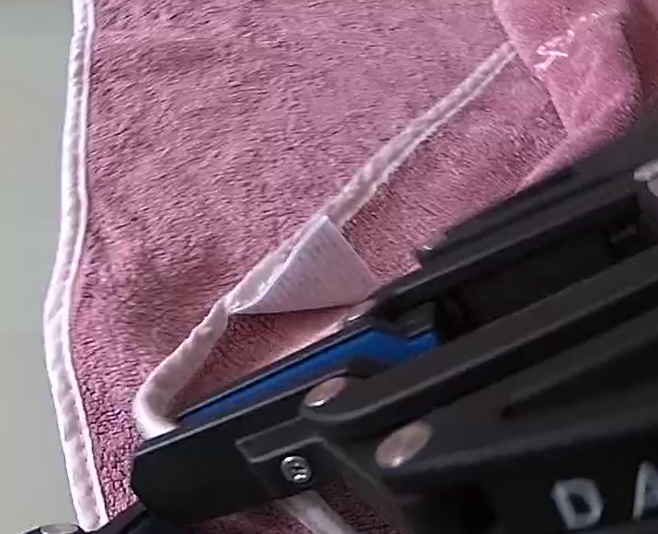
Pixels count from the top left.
distance from pixel (221, 433) to pixel (91, 154)?
A. 198 mm
B. 141 mm
C. 279 mm
D. 392 mm
B.
what depth is pixel (221, 433) at
A. 116 mm
B. 32 mm
C. 61 mm
A.
How far is pixel (82, 60) from me, looking through this camera?
A. 122 mm
B. 255 mm
B.
Given pixel (177, 349) and pixel (91, 154), return the one farther from the camera.
A. pixel (177, 349)
B. pixel (91, 154)
B.
Along the viewing direction, how far away is pixel (127, 136)?
A. 76 mm
B. 43 mm
C. 133 mm
D. 233 mm
D.
